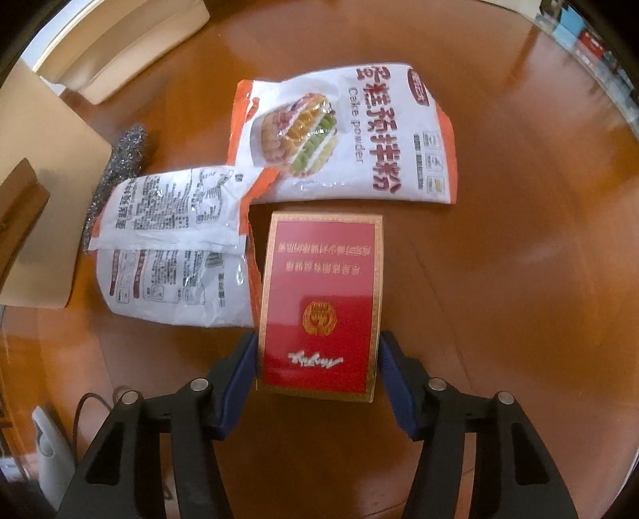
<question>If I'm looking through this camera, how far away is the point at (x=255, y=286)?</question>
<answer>about 11.3 cm</answer>
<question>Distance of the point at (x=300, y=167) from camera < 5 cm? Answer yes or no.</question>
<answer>no</answer>
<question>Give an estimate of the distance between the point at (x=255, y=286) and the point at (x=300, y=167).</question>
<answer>about 6.8 cm</answer>
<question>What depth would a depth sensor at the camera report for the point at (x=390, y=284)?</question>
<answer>about 11.8 cm</answer>
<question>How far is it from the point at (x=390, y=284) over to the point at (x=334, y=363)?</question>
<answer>about 4.7 cm</answer>
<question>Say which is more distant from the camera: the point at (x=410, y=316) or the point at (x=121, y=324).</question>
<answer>the point at (x=121, y=324)</answer>
